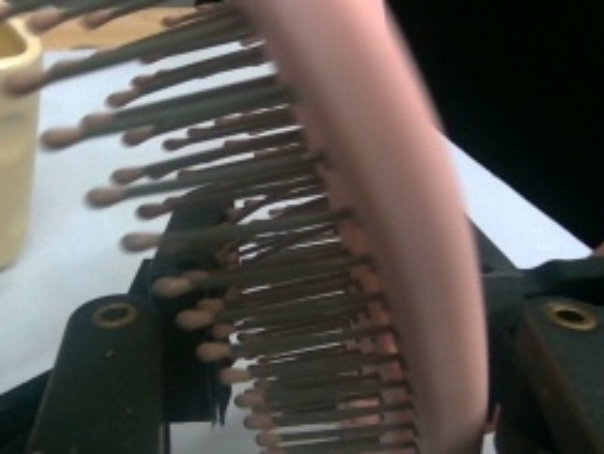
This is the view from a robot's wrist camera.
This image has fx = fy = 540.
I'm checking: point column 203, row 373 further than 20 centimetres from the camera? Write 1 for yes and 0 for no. 0
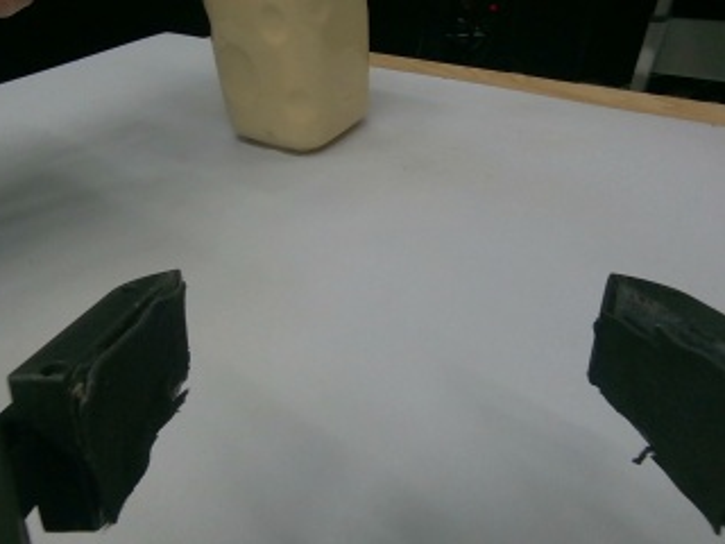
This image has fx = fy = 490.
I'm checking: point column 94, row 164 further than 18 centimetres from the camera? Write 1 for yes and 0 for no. 1
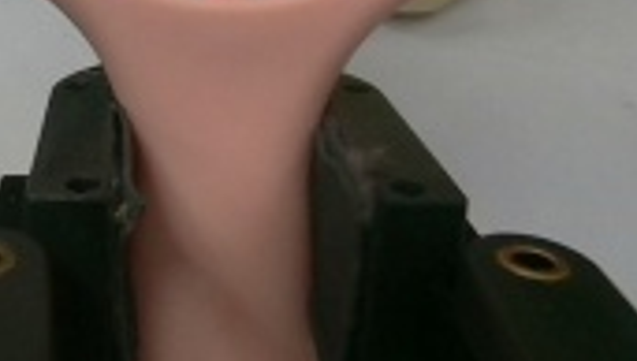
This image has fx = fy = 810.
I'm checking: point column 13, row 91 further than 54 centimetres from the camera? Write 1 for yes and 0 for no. 0
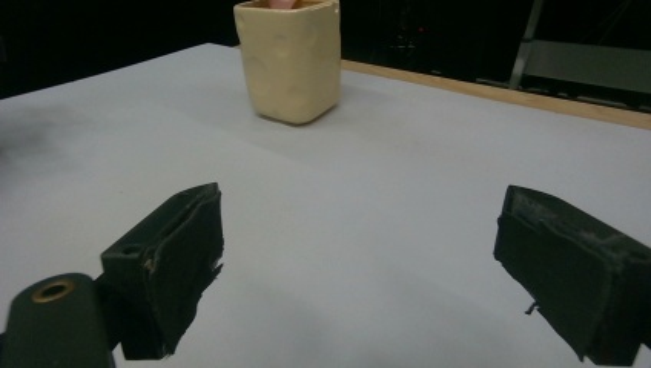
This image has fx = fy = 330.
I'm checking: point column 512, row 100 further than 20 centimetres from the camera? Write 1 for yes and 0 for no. 1
